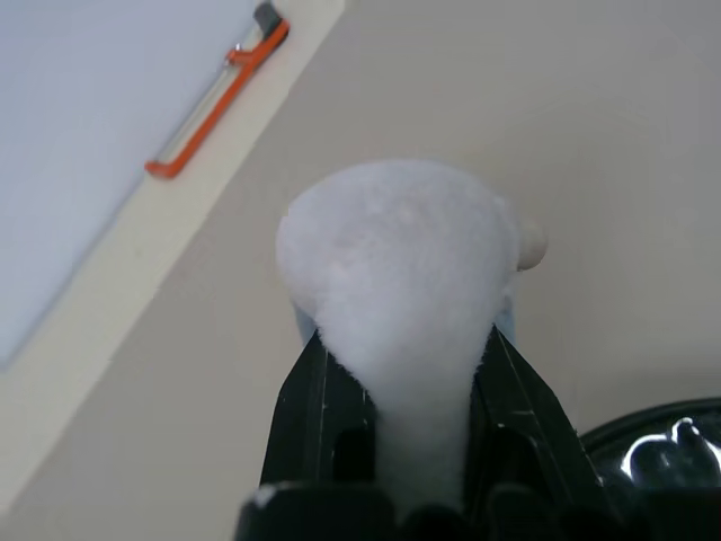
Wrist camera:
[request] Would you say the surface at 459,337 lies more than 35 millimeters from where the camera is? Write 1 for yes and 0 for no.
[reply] 1
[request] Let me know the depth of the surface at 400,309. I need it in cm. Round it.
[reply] 6 centimeters
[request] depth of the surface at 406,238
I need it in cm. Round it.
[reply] 7 centimeters
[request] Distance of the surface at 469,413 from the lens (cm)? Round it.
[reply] 6 centimeters
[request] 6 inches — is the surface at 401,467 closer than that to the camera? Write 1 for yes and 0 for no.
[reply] 1
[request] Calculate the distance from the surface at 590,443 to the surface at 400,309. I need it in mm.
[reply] 123 millimeters
